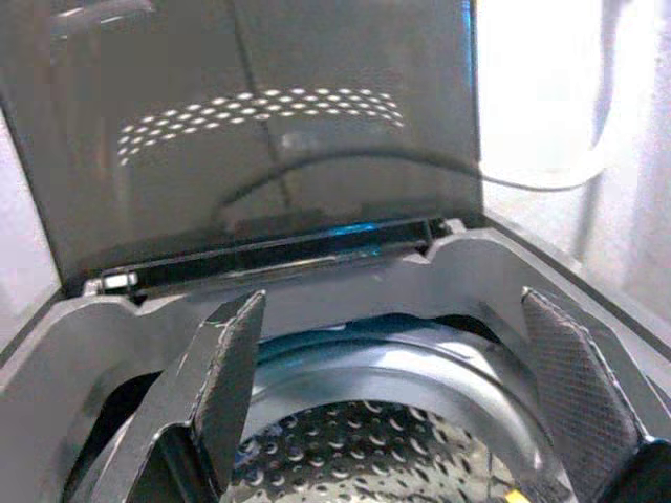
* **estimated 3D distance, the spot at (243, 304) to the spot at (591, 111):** 679 millimeters
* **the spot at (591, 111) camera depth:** 613 millimeters
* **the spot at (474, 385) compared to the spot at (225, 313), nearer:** the spot at (225, 313)
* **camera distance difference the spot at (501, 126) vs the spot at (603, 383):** 523 millimeters
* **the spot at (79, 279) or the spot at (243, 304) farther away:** the spot at (79, 279)
